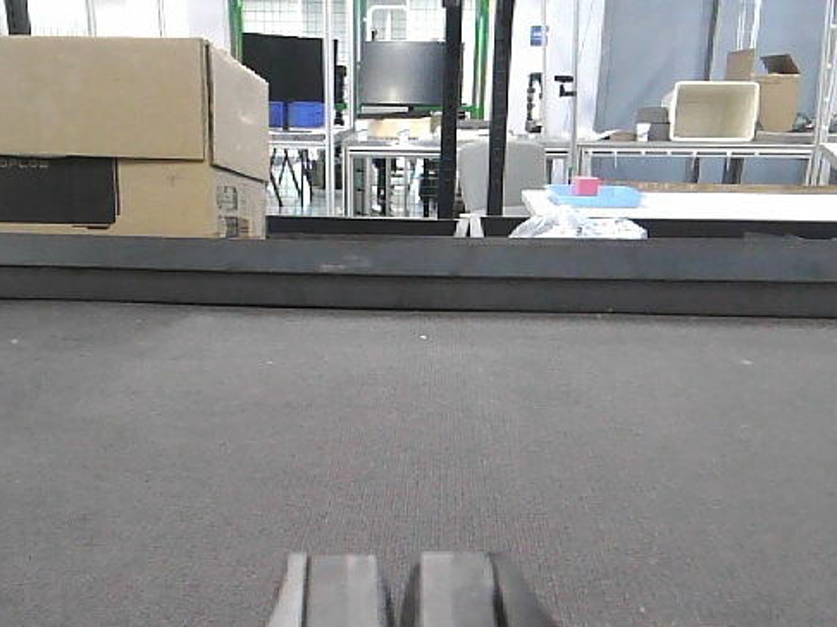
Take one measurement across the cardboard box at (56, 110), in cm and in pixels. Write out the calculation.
True size ≈ 20.7 cm
Edge pixels: (54, 231), (58, 38)
Apparent size = √((58 - 54)² + (231 - 38)²) = 193 px
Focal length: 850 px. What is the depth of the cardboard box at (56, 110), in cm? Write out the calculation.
Distance from the camera = focal length × true size / apparent size = 850 × 20.7 / 193 = 91.2 cm
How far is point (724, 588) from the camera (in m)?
0.420
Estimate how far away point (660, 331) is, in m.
0.869
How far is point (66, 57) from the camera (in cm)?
93.1
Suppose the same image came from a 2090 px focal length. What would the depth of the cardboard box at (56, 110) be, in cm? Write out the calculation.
Distance from the camera = focal length × true size / apparent size = 2090 × 20.7 / 193 = 224.2 cm
